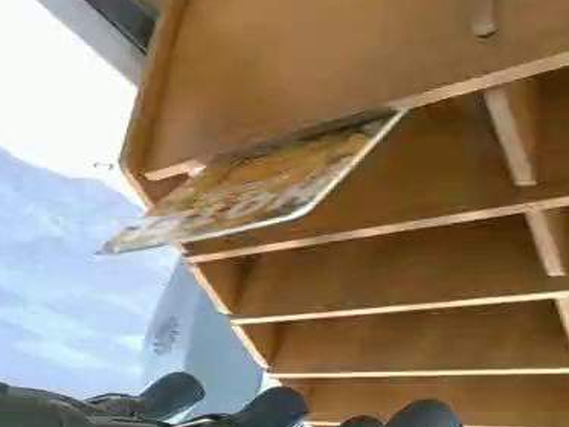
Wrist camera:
Of point (17,84) and point (185,317), which has the smaller depth?
a. point (17,84)
b. point (185,317)
Answer:
a. point (17,84)
When you look at this picture and think about how far things are from the camera, which would you say is nearer, point (450,275) or point (379,343)?
a. point (379,343)
b. point (450,275)
Answer:
b. point (450,275)
What's the straight distance from point (17,84) over to point (495,398)?
a. 185 millimeters
b. 288 millimeters
Answer:
a. 185 millimeters
From this vantage point, how far off is point (412,386)?
a. 217 millimeters
b. 99 millimeters
Answer:
a. 217 millimeters
Which sits closer to the camera, point (484,168) or point (495,398), in this frame?
a. point (484,168)
b. point (495,398)
Answer:
a. point (484,168)
How long would a straight line from point (185,317) to point (412,386) be?
a. 1210 millimeters
b. 1891 millimeters
Answer:
a. 1210 millimeters
